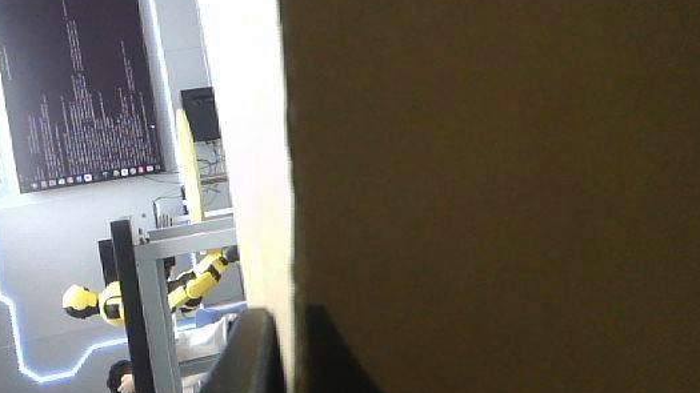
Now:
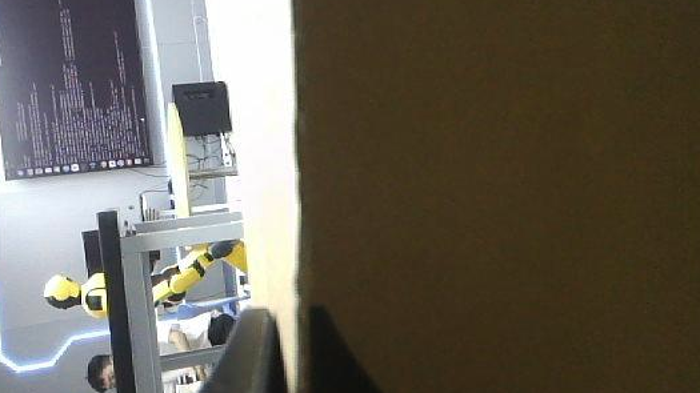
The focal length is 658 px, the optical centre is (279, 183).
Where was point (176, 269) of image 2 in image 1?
[192, 275]
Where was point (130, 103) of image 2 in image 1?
[139, 110]
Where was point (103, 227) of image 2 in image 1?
[117, 235]
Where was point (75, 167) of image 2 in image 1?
[88, 177]
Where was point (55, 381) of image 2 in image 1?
[77, 391]
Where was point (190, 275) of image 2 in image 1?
[205, 279]
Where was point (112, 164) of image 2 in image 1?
[124, 172]
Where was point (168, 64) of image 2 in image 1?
[176, 70]
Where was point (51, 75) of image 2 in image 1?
[60, 86]
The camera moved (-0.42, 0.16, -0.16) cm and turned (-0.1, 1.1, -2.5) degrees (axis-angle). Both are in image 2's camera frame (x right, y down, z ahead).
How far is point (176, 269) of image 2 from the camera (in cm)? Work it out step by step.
Same point in image 1: (192, 275)
Lens distortion: small
Corrected for the turn = (192, 275) rotated by (0.1, -1.1, 2.5) degrees = (175, 270)
Parallax in x = 175 - 176 = -1 px, too small to triangulate
Depth by eye: about 332.3 cm
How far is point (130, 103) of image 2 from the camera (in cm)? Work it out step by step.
Same point in image 1: (139, 110)
Lens distortion: small
Corrected for the turn = (139, 110) rotated by (0.1, -1.1, 2.5) degrees = (129, 102)
Parallax in x = 129 - 130 = -1 px, too small to triangulate
Depth by eye: about 563.3 cm
